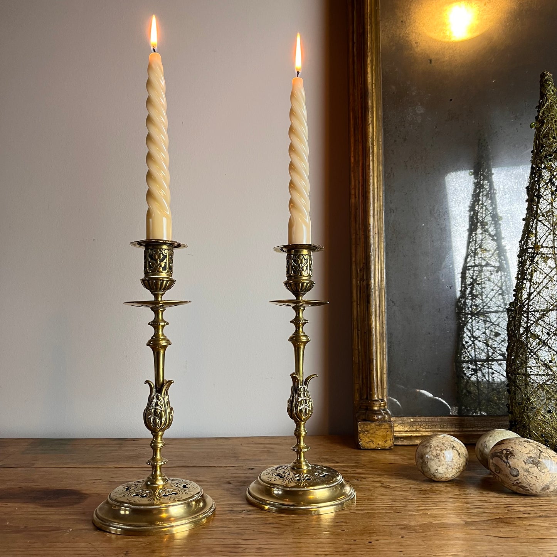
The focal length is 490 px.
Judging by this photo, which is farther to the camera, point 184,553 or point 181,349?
point 181,349

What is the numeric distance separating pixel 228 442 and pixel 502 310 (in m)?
0.55

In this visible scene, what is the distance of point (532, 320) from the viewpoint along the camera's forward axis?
773 millimetres

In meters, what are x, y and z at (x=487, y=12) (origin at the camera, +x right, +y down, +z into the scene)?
(0.40, -0.51, 0.92)

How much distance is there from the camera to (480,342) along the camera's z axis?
2.88 ft

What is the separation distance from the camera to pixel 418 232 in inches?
35.2

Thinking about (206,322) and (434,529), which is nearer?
(434,529)

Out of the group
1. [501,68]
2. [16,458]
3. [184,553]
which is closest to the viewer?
[184,553]

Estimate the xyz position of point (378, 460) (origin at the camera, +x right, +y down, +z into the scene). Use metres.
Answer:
(0.16, 0.29, 0.77)

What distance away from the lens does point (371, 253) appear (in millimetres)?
873

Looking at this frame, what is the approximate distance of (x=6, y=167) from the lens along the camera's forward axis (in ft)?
3.06

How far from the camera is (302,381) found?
2.04ft

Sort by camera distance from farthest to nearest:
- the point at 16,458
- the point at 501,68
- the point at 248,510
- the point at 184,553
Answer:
the point at 501,68
the point at 16,458
the point at 248,510
the point at 184,553

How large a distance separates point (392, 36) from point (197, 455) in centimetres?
83

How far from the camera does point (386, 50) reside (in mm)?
916

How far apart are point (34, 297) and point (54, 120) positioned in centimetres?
34

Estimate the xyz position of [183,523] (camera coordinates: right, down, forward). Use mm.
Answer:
(-101, 261, 518)

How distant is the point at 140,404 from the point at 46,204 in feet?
1.39

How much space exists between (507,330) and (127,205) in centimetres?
72

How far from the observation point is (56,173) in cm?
94

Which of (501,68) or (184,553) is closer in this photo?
(184,553)

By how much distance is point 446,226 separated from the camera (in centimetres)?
89

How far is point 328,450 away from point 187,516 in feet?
1.14
